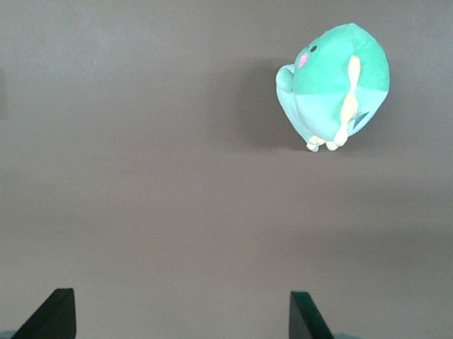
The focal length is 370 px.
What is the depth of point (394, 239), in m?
0.587
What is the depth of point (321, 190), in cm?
58.3
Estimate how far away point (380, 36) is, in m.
0.532
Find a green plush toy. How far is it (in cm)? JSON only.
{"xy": [332, 90], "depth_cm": 38.4}
